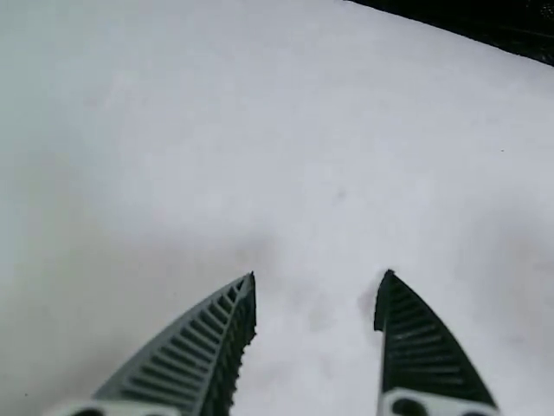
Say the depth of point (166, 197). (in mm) 207
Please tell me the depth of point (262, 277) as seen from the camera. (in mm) 190
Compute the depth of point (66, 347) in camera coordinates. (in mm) 168
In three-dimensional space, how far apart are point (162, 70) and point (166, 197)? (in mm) 93
